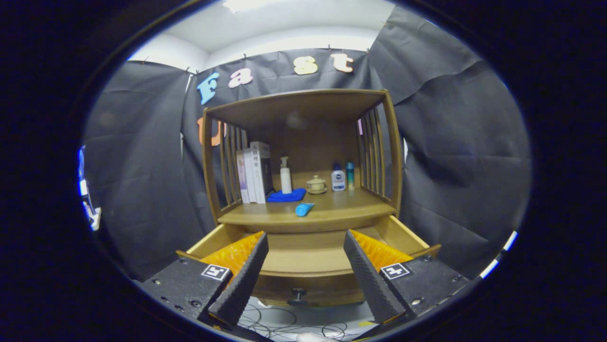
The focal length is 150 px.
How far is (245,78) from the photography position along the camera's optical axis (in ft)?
3.449

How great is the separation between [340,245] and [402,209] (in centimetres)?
75.2

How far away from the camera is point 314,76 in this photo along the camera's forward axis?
1.081m

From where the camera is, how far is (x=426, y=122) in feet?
1.997

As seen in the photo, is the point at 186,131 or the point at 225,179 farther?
the point at 186,131

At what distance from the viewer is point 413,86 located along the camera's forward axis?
607 millimetres

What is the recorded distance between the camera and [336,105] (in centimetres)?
45.4

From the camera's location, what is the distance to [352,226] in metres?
0.498

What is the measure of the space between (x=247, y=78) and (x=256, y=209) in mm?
1324

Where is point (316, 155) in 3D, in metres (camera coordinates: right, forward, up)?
(0.039, 0.692, 0.094)

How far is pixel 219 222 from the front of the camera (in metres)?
0.377

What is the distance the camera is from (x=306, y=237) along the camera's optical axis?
1.550ft

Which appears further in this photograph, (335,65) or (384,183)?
(335,65)

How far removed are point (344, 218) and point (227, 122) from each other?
1.819ft

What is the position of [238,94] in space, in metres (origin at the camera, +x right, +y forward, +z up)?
(-0.602, 1.049, 0.782)

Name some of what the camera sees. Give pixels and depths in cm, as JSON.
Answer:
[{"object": "countertop", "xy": [332, 211], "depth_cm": 42.4}, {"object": "folded blue cloth", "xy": [291, 197], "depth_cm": 57.6}, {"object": "white pump bottle", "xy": [285, 175], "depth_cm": 65.8}, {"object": "small lidded jar", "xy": [316, 185], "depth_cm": 63.0}]

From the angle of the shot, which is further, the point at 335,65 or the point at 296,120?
the point at 335,65

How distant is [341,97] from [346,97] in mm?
15
